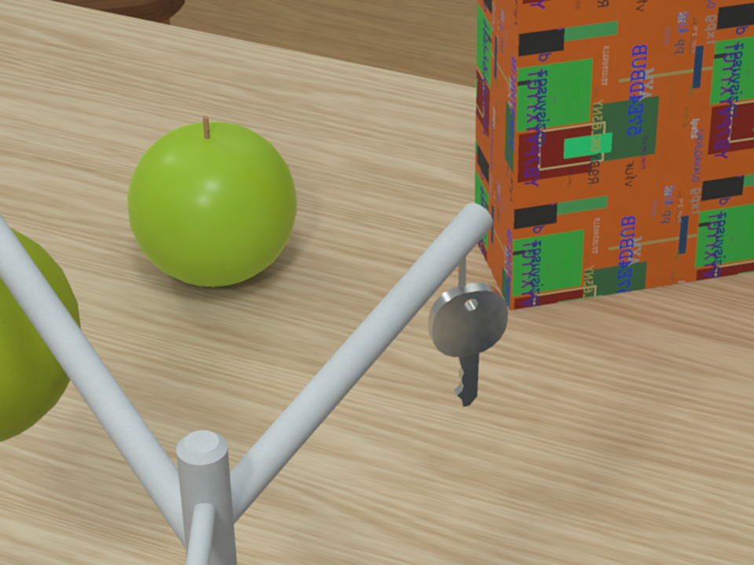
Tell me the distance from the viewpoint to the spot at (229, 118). 1.022 m
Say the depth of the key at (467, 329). 0.573 m
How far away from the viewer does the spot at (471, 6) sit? 2.547 m
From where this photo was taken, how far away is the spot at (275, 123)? 1.018 m
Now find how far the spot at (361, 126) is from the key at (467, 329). 0.452 m
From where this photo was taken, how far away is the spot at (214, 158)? 0.869 m
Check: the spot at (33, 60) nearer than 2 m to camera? yes
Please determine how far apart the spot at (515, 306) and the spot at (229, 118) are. 0.211 m
